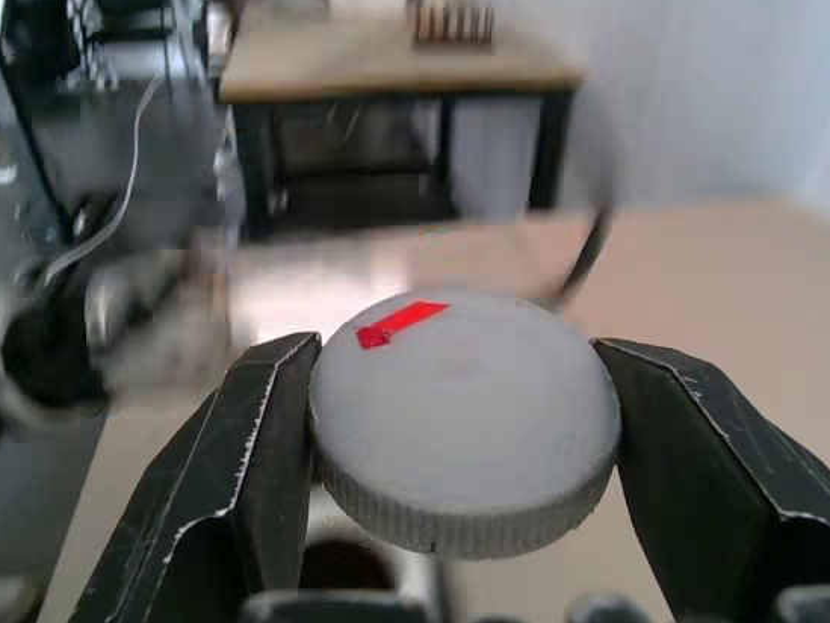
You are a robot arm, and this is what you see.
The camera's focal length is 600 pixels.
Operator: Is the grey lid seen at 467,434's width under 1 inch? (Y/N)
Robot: N
